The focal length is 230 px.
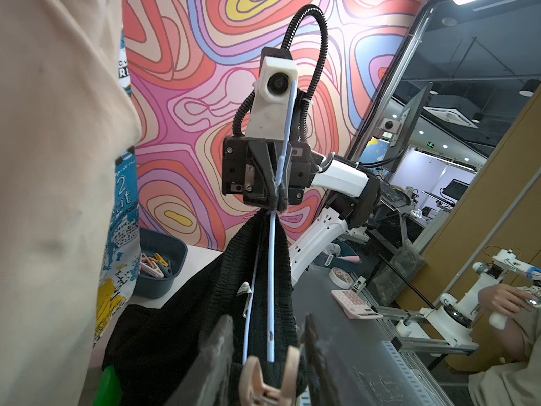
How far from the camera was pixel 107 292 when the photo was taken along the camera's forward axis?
287mm

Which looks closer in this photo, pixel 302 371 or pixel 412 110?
pixel 302 371

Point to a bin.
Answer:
[159, 274]

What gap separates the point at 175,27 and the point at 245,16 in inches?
6.92

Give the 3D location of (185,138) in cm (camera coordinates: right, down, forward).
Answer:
(-24.9, -17.7, 65.3)

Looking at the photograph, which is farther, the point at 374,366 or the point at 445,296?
the point at 445,296

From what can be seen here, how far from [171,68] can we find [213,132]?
0.180 m

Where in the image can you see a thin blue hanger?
[271,282]

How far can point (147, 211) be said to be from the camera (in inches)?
28.28

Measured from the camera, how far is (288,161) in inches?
8.91

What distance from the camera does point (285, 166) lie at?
22.0 cm

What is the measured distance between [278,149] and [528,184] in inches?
96.03

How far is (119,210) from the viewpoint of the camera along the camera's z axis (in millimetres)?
242

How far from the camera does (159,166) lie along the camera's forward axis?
2.195ft

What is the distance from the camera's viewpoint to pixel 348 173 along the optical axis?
1.543 feet

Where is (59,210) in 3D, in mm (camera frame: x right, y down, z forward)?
(-71, 2, 75)

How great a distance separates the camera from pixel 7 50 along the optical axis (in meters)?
0.069

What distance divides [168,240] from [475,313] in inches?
42.54

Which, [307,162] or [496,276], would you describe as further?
[496,276]
